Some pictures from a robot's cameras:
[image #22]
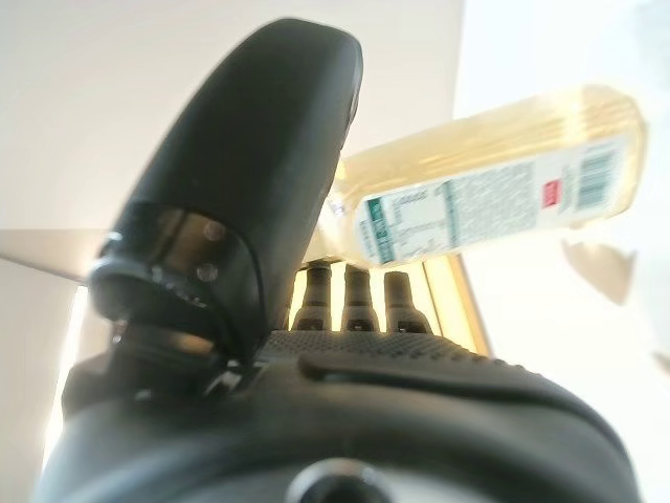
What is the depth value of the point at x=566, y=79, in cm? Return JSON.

{"result_cm": 11.9}

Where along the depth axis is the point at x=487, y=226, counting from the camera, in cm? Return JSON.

{"result_cm": 13.1}

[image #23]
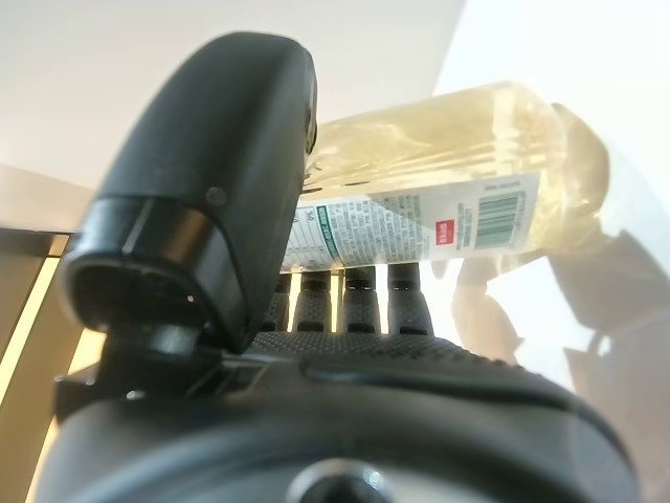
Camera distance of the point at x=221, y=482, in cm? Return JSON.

{"result_cm": 4.4}

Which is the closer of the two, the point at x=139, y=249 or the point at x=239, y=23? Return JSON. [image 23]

{"result": "point at x=139, y=249"}

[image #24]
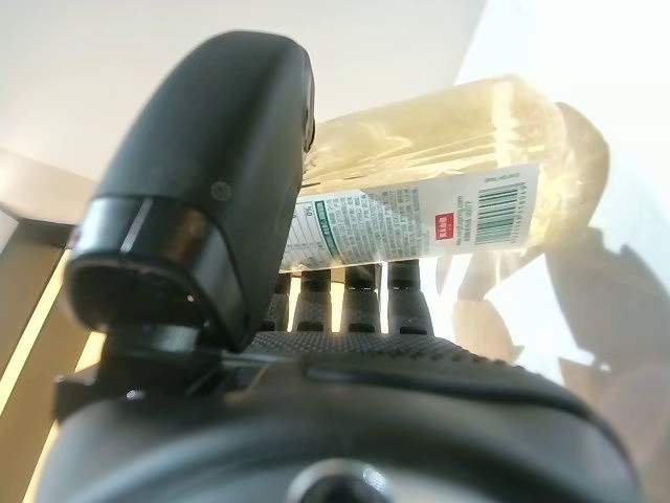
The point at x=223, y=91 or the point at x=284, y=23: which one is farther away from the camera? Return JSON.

{"result": "point at x=284, y=23"}

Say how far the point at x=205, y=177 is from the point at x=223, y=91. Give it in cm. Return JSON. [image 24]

{"result_cm": 2.1}

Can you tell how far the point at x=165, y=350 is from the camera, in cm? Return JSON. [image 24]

{"result_cm": 5.3}

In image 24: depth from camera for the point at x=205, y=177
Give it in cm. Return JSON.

{"result_cm": 5.4}

